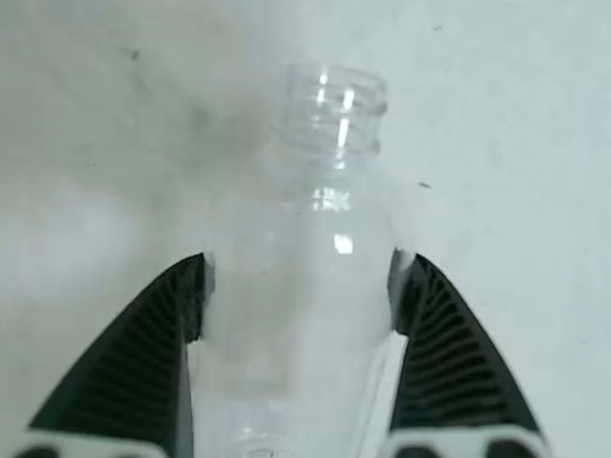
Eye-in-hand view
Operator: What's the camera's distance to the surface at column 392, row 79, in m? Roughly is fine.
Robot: about 0.14 m
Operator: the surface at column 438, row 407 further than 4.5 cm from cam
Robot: yes
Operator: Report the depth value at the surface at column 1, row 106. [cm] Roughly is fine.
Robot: about 13 cm
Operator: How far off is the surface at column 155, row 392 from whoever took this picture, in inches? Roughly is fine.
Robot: about 4 in
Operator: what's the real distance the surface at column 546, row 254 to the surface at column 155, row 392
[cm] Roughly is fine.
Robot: about 12 cm
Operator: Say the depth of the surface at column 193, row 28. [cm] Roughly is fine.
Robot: about 13 cm
